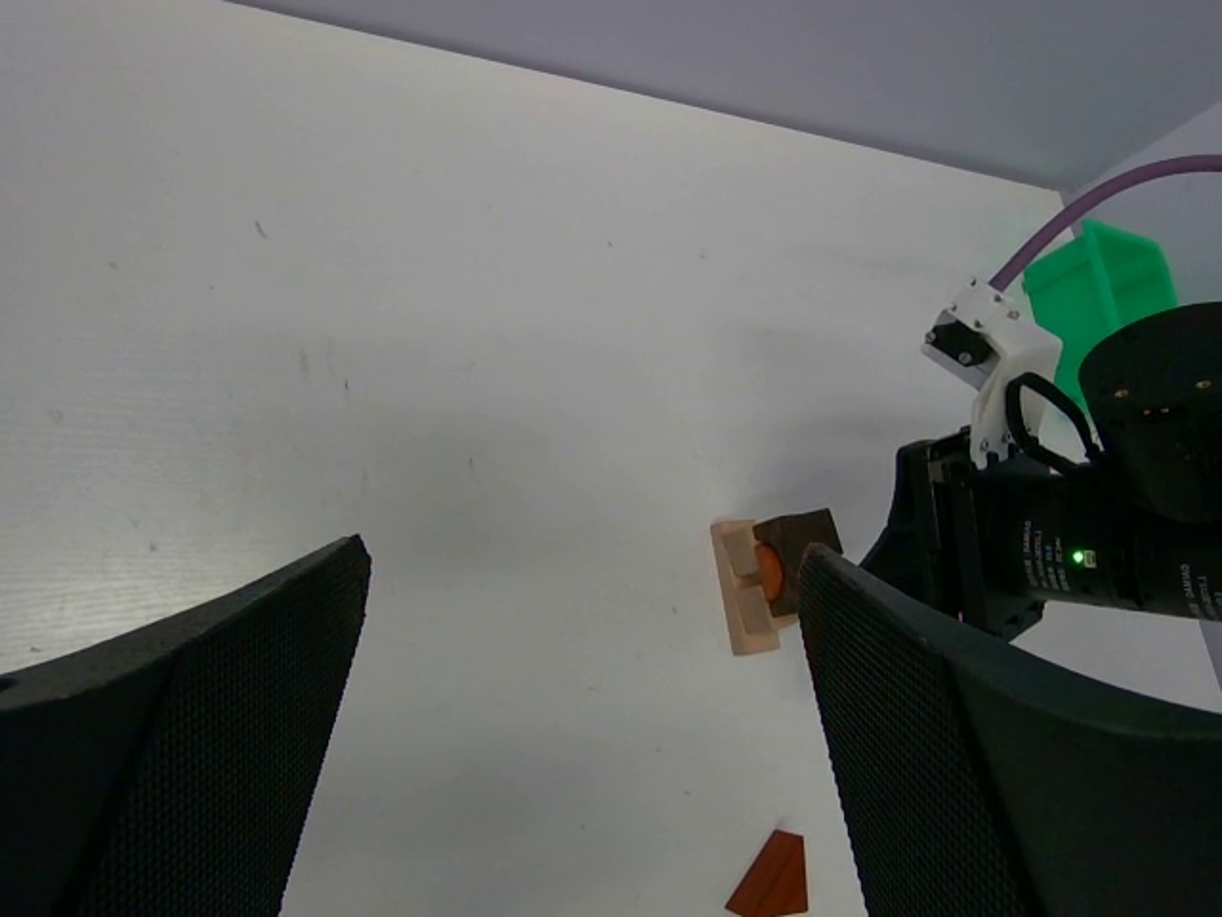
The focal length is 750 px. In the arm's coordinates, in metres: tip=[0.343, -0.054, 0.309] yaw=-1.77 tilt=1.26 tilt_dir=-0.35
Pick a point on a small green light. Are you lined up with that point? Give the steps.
Small green light: at (1079, 556)
Spot straight below the gripper: (371, 666)
Gap right in the image ≈ 0.239 m
Gap up in the image ≈ 0.035 m
Image right, in the arm's axes = (cos(yaw), sin(yaw)) = (cos(-1.77), sin(-1.77)) = (-0.198, -0.980)
Image up, in the arm's axes = (-sin(yaw), cos(yaw)) = (0.980, -0.198)
Move = gap right × image right + gap up × image up = 0.239 × (-0.198, -0.980) + 0.035 × (0.980, -0.198) = (-0.013, -0.241) m
Goal = tip + move = (0.343, -0.054) + (-0.013, -0.241) = (0.330, -0.295) m
Distance to move = √((-0.013)² + (-0.241)²) = 0.241 m
Lined up (within 0.02 m)? 0.241 ≥ 0.02, so no
